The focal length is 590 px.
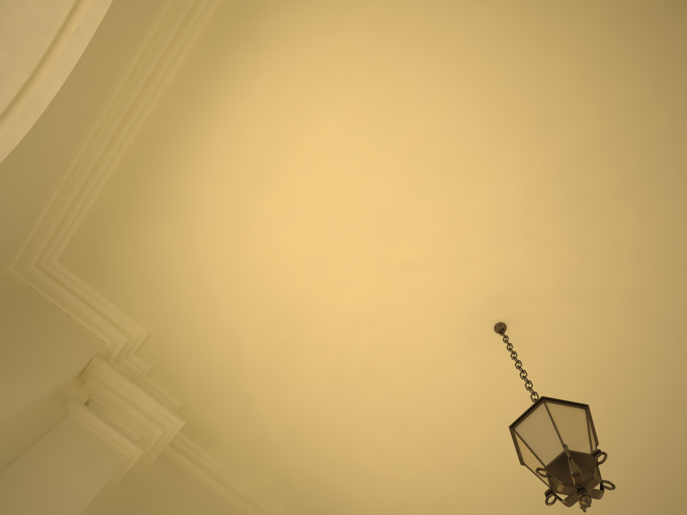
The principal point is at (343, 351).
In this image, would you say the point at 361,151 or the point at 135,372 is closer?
the point at 361,151

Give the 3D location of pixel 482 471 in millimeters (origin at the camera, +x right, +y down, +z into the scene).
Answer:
(1321, 1145, 5576)

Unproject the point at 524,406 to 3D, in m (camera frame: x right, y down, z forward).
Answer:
(1.63, 0.49, 5.30)

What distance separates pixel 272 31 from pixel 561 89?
220 cm

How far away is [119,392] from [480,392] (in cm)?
316

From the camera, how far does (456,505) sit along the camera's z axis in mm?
5737

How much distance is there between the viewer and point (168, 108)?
4.67 meters

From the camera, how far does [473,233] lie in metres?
4.80

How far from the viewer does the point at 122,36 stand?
3948 mm

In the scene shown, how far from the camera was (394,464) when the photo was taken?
18.5ft

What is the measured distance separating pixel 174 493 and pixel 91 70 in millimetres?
3419

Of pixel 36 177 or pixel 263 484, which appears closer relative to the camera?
pixel 36 177

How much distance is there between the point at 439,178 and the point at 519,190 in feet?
2.09

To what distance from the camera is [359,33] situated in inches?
172

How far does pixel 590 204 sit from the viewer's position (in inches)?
183

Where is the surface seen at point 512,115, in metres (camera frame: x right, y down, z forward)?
(1.29, -1.79, 4.47)

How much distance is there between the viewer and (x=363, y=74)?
4.46 m

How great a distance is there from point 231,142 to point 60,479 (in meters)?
2.86

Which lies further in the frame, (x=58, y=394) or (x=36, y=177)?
(x=58, y=394)

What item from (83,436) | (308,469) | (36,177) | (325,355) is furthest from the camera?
(308,469)

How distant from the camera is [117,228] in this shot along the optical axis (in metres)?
5.06

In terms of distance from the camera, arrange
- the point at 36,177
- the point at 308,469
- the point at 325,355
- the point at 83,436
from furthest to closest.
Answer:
the point at 308,469 > the point at 325,355 > the point at 83,436 > the point at 36,177

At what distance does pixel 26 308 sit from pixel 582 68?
4.69 m
